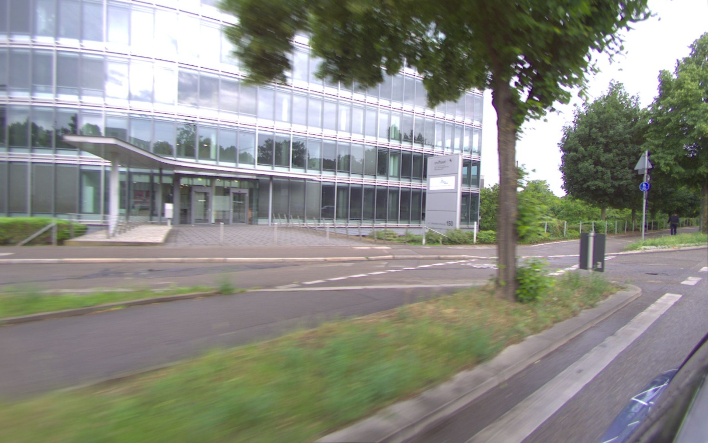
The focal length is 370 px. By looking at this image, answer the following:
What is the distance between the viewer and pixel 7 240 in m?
14.3

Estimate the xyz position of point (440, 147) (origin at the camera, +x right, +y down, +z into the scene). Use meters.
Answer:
(9.51, -7.05, 38.38)

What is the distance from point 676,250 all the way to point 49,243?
2626cm

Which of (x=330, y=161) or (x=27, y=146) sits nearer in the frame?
(x=27, y=146)

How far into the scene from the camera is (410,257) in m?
13.0

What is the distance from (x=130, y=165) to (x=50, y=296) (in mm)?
19846

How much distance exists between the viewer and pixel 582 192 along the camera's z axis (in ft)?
100

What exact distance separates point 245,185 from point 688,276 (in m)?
28.0

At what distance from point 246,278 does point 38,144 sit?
24.3 meters

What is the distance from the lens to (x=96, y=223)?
24391 mm

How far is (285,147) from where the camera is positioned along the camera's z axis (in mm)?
29817

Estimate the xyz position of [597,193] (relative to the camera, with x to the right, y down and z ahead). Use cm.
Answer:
(2076, -189, 3055)

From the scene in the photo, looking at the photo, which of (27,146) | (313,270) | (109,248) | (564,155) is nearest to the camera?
(313,270)

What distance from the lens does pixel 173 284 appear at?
310 inches

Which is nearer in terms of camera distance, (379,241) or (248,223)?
(379,241)

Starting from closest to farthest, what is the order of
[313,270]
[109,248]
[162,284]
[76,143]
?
[162,284] < [313,270] < [109,248] < [76,143]

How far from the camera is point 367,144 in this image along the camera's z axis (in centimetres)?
3372

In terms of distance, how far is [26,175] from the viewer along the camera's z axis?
23672 millimetres

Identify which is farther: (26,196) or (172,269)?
(26,196)

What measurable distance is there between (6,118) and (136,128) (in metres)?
7.44

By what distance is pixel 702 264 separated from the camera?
11.3 meters

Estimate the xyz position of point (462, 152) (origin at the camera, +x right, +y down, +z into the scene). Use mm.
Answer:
(6179, -3389, 19904)

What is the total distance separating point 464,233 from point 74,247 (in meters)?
15.9
